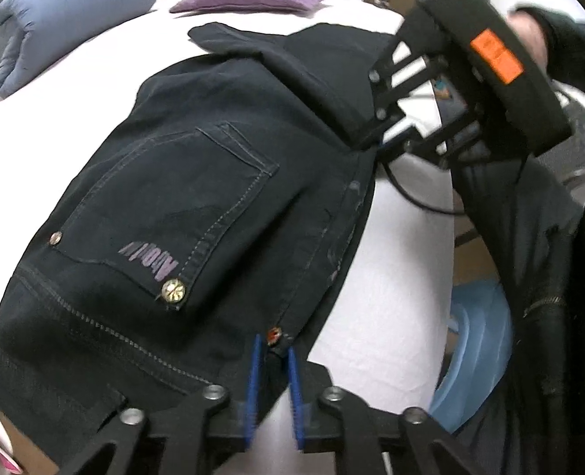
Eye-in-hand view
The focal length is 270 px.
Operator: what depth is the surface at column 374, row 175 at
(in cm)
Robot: Maybe 22.4 centimetres.
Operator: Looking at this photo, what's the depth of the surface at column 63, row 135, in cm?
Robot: Looks like 24.3 centimetres.
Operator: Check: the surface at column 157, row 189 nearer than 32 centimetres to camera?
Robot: yes
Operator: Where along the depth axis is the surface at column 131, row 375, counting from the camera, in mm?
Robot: It's roughly 110 millimetres from the lens.
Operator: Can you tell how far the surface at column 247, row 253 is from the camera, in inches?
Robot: About 6.0 inches from the camera.
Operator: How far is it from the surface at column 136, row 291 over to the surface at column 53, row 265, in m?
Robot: Best guess: 0.069 metres.
